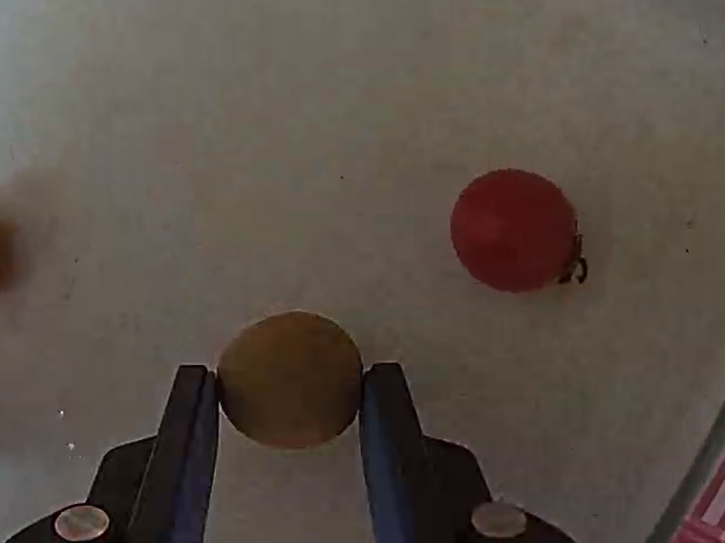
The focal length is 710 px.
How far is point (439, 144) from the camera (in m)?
0.138
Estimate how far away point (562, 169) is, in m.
0.130
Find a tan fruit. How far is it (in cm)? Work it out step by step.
Location: (291, 367)
Edge pixels: (289, 312), (289, 447)
Size in pixels = 447 − 312 = 135 px
True size ≈ 2.4 cm
Distance from the camera = focal length × true size ÷ size in pixels = 710 × 2.4 ÷ 135 = 12.6 cm
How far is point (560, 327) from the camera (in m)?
0.126
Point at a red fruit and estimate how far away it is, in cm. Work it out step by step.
Location: (510, 221)
Edge pixels: (503, 169), (523, 292)
Size in pixels = √((523 − 503)² + (292 − 169)²) = 125 px
True size ≈ 2.2 cm
Distance from the camera = focal length × true size ÷ size in pixels = 710 × 2.2 ÷ 125 = 12.5 cm
